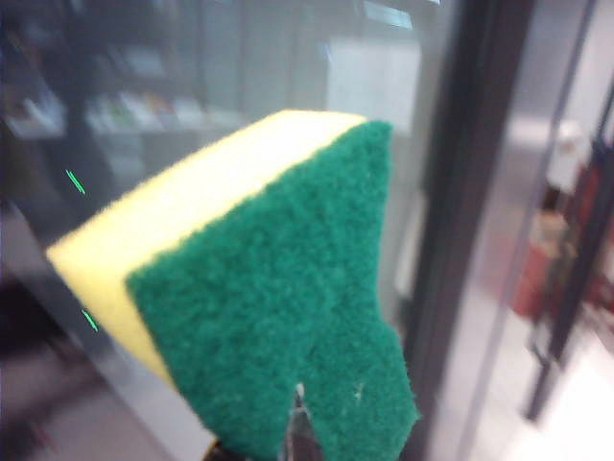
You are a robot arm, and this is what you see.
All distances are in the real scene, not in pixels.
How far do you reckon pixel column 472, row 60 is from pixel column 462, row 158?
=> roughly 0.122 m
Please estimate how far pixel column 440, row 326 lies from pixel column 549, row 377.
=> roughly 1.437 m
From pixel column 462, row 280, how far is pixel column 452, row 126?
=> roughly 0.220 m
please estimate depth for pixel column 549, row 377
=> roughly 1.801 m
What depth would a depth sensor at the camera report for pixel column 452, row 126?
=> roughly 0.575 m
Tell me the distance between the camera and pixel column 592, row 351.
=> roughly 2.518 m
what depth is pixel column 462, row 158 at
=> roughly 0.583 m
